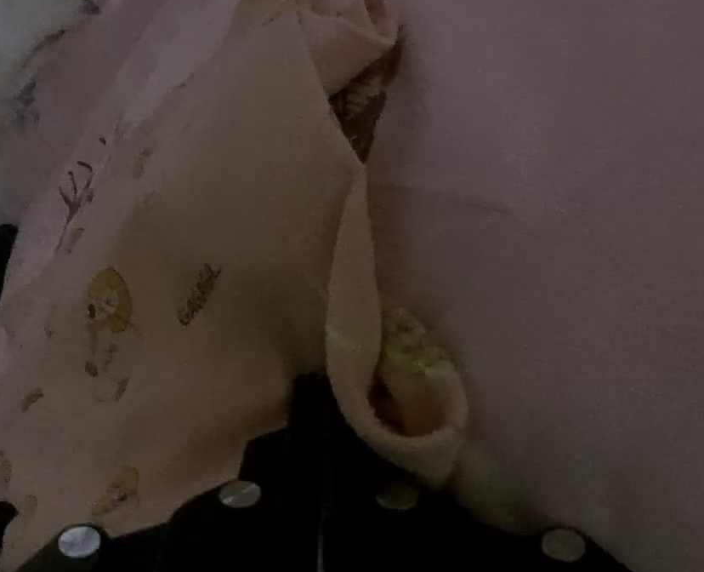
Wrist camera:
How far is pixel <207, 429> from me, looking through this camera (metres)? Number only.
0.137
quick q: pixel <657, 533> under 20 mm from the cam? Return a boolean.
false
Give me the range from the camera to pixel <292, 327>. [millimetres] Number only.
126
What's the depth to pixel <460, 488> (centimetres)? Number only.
8.8
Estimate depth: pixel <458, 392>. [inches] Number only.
3.6
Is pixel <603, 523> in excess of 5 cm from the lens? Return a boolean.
true
